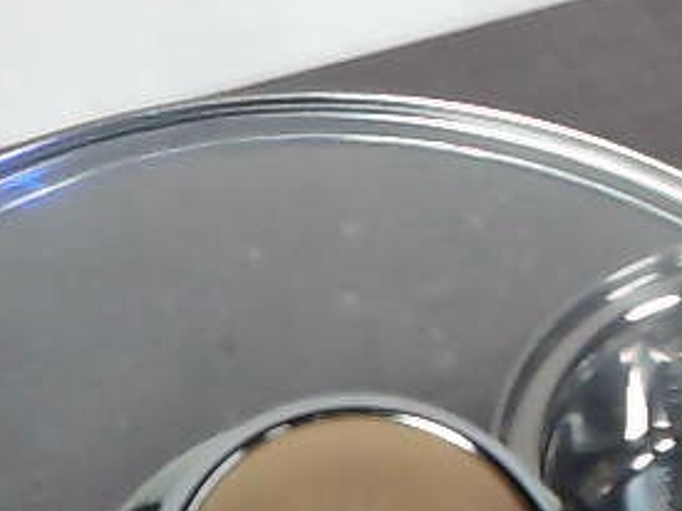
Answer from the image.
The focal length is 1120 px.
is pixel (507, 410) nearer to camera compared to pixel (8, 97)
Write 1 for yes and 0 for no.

1

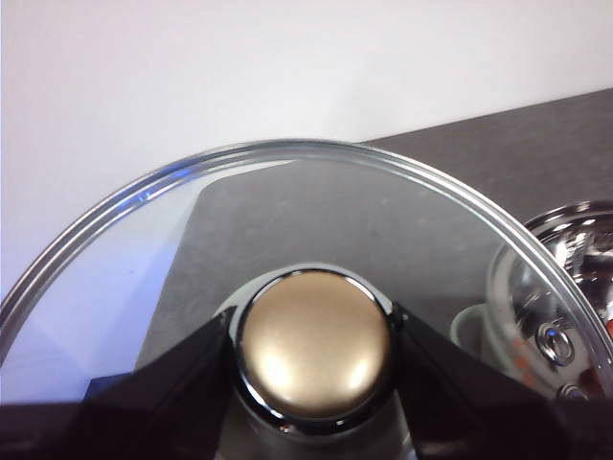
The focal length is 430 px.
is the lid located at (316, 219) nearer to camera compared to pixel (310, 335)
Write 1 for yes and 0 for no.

0

